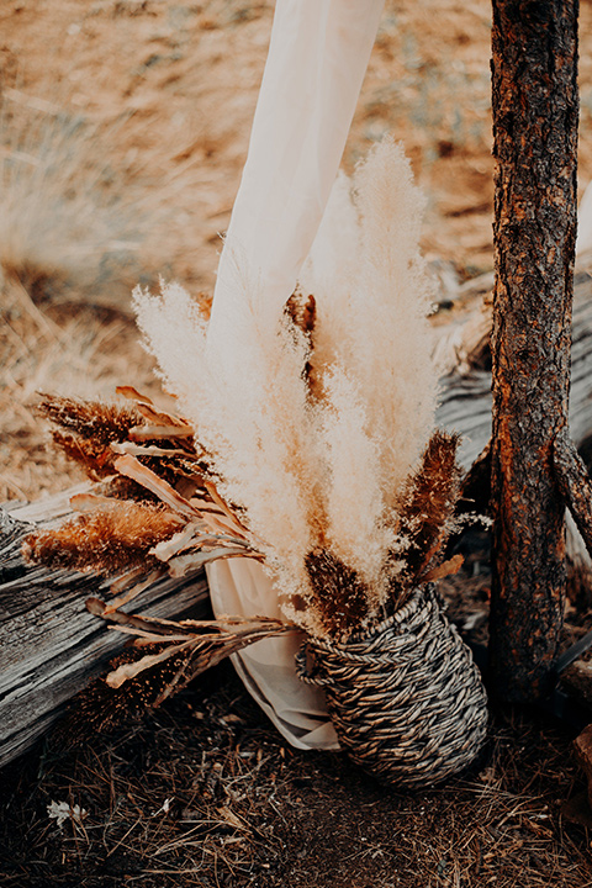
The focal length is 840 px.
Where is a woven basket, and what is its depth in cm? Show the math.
Location: (403, 696)
Opposite edges: (361, 634), (455, 772)
Apparent span = sqrt((455 - 361)^2 + (772 - 634)^2) = 167 px
Physical span: about 28.1 cm
Distance from the camera = focal length * physical span / apparent span = 840 * 28.1 / 167 = 141.3 cm
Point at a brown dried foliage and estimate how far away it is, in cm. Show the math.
Location: (104, 538)
Opposite edges: (24, 554), (183, 522)
Apparent span = sqrt((183 - 24)^2 + (554 - 522)^2) = 162 px
Physical span: about 23.9 cm
Distance from the camera = focal length * physical span / apparent span = 840 * 23.9 / 162 = 123.9 cm
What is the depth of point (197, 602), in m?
1.669
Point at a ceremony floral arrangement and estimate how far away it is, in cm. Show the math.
Location: (278, 442)
Opposite edges: (115, 683), (421, 195)
Apparent span = sqrt((421 - 115)^2 + (683 - 195)^2) = 576 px
Physical span: about 91.6 cm
Distance from the camera = focal length * physical span / apparent span = 840 * 91.6 / 576 = 133.6 cm
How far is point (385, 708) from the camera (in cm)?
138.6
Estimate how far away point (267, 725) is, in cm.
162.8
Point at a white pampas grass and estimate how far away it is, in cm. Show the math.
Location: (353, 392)
Opposite edges: (290, 614), (379, 144)
Apparent span = sqrt((379 - 290)^2 + (614 - 144)^2) = 478 px
Physical span: about 74.7 cm
Distance from the camera = focal length * physical span / apparent span = 840 * 74.7 / 478 = 131.3 cm
